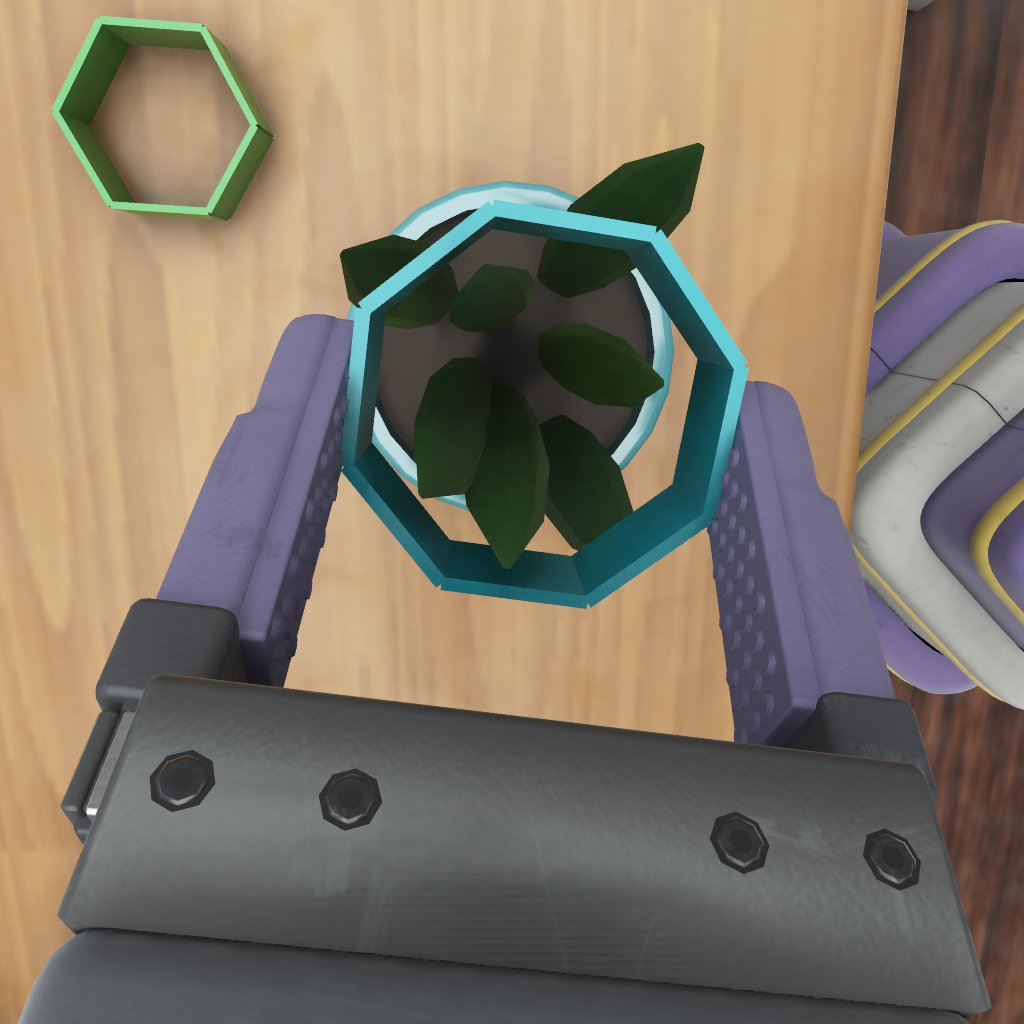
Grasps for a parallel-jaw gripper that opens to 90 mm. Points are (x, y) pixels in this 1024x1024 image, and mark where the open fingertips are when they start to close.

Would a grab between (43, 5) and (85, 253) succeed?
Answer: No

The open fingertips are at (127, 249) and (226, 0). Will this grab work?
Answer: Yes

